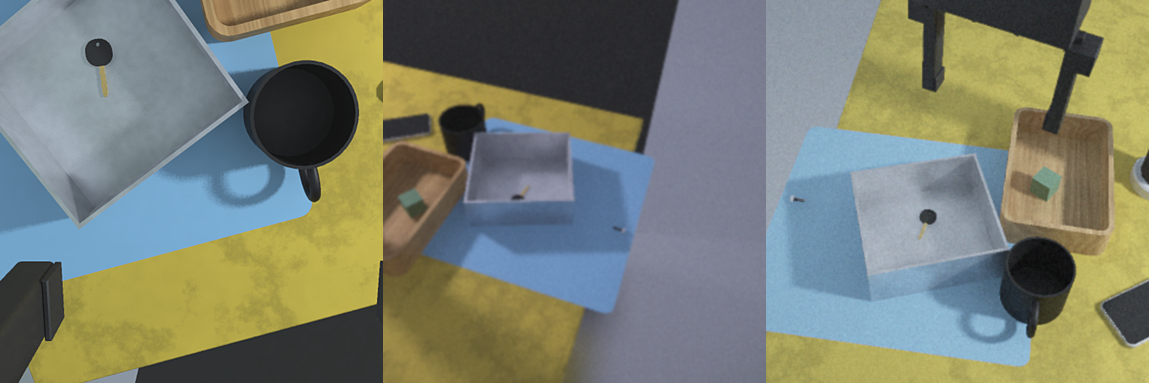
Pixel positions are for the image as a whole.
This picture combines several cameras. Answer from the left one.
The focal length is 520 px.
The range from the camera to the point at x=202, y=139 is 51 cm.
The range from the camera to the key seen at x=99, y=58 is 50 cm.
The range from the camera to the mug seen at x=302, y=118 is 50 cm.
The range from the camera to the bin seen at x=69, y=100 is 51 cm.
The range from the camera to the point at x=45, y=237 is 54 cm.
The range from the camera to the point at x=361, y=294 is 54 cm.
